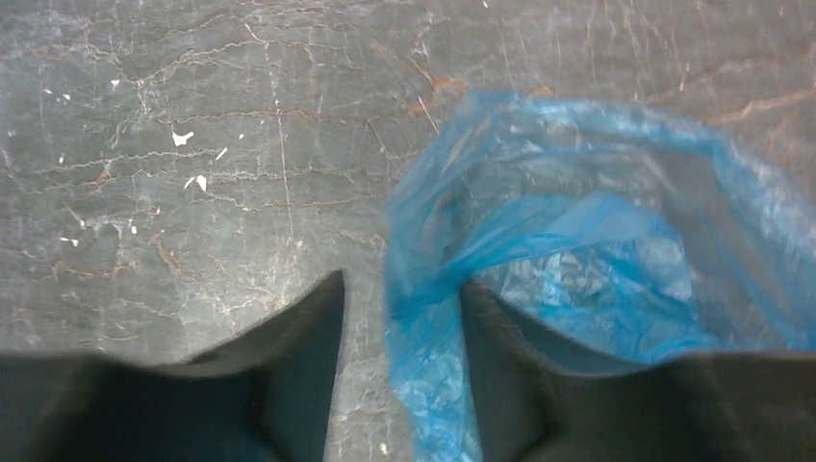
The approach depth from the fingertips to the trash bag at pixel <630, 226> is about 4.5 centimetres.
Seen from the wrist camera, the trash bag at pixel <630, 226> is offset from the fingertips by 10.8 centimetres to the right.
